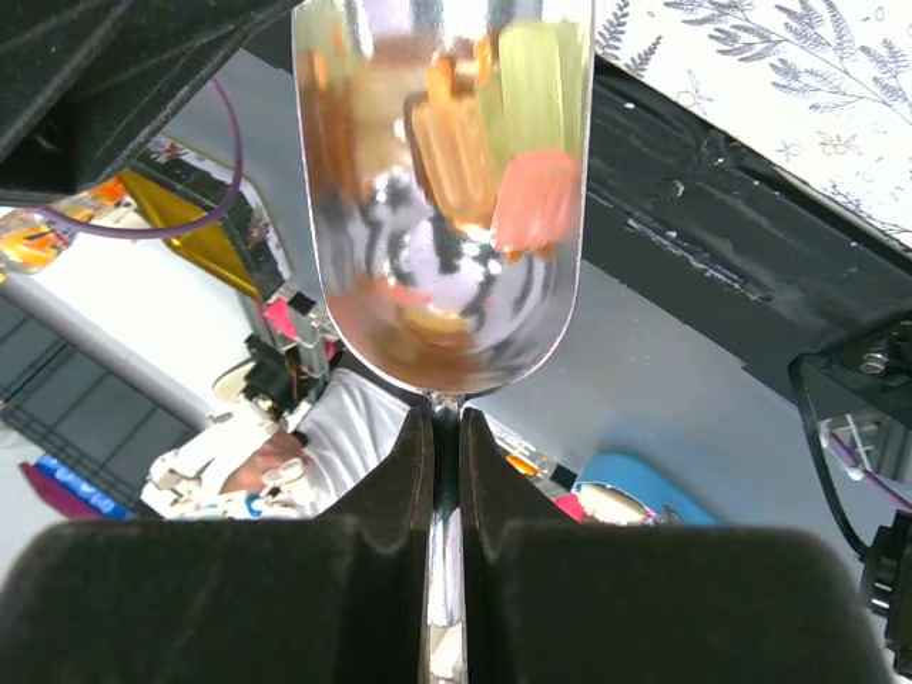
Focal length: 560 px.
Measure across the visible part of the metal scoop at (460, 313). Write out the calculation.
Real size ≈ 5.4 cm
Edge pixels: (331, 313), (570, 313)
Apparent size = 570 - 331 = 239 px
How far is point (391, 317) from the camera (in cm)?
12.4
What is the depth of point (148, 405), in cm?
209.7
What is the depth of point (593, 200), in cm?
32.8
